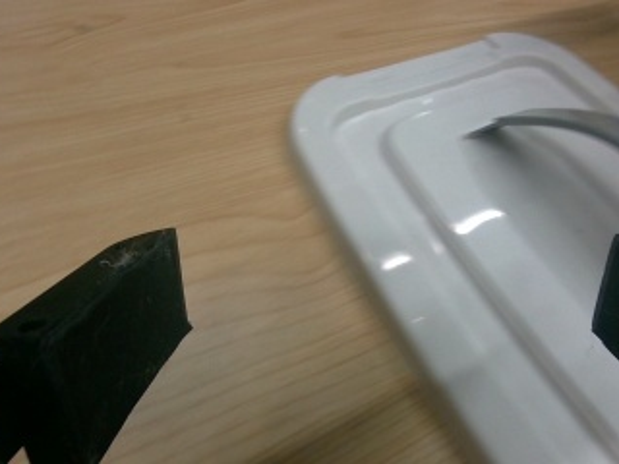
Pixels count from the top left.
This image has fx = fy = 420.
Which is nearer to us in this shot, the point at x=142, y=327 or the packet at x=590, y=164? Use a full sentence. I can't find the packet in this picture.
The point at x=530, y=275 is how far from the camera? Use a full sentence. Seen from the camera, the point at x=530, y=275 lies at a depth of 15.6 centimetres.
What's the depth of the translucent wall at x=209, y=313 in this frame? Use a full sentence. I can't find the translucent wall in this picture.
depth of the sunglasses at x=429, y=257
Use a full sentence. I don't see the sunglasses anywhere in the frame.
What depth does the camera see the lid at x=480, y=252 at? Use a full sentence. Looking through the camera, the lid at x=480, y=252 is about 16.2 centimetres away.
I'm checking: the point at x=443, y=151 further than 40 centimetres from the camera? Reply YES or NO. NO
